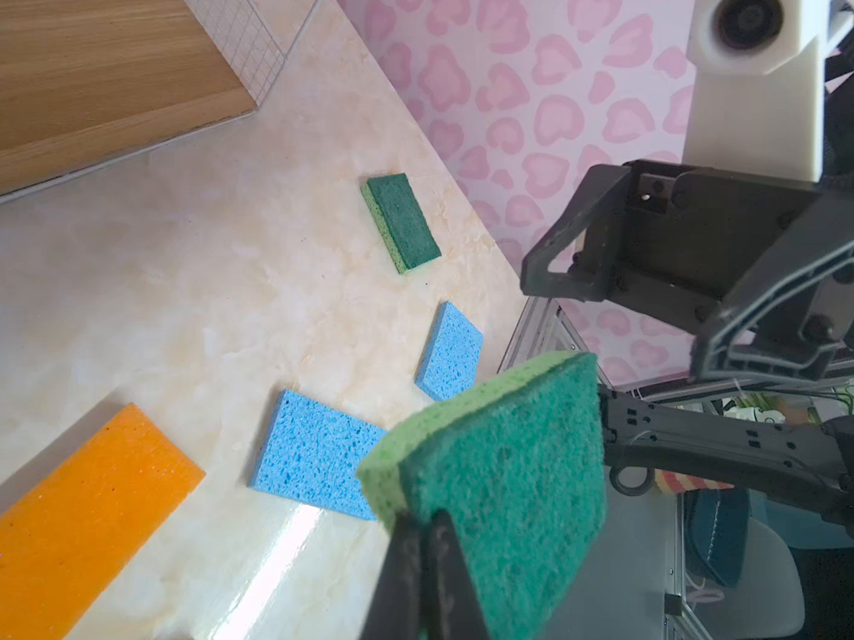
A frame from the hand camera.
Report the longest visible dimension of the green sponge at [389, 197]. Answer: 11.3 cm
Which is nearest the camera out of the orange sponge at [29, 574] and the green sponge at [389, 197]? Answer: the orange sponge
